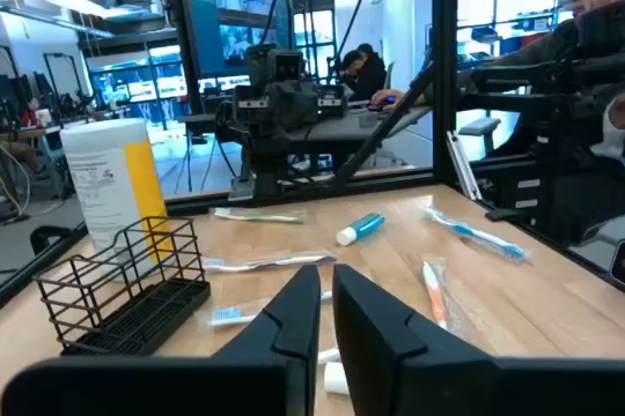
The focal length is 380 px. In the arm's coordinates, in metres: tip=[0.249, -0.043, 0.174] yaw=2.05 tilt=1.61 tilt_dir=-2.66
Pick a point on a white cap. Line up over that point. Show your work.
White cap: pixel (347, 235)
Going straight down, the gripper lands: below the image
Gap right in the image ≈ 0.055 m
Gap up in the image ≈ 0.407 m
Image right, in the arm's axes = (cos(yaw), sin(yaw)) = (cos(2.05), sin(2.05)) = (-0.461, 0.887)
Image up, in the arm's axes = (-sin(yaw), cos(yaw)) = (-0.887, -0.461)
Move = gap right × image right + gap up × image up = 0.055 × (-0.461, 0.887) + 0.407 × (-0.887, -0.461) = (-0.386, -0.139) m
Target = tip + move = (0.249, -0.043) + (-0.386, -0.139) = (-0.137, -0.182) m
Distance to move = √((-0.386)² + (-0.139)²) = 0.410 m
Already lined up (within 0.02 m)? 0.410 ≥ 0.02, so no
